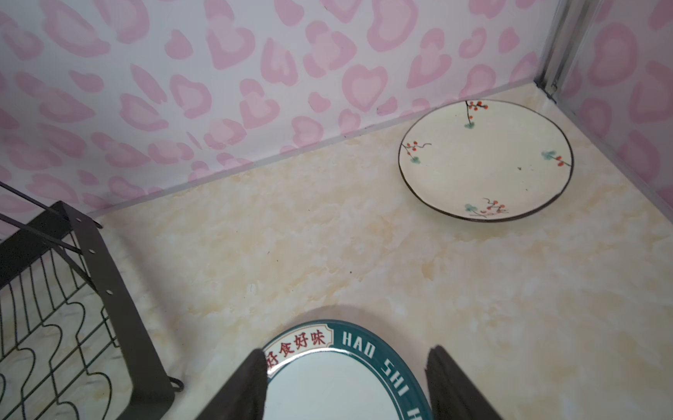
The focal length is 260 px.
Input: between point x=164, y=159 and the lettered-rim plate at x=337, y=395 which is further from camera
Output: point x=164, y=159
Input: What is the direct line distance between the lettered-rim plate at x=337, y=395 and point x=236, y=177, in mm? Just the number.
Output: 360
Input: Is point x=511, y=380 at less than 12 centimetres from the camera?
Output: nope
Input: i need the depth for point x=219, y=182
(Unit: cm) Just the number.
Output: 47.5
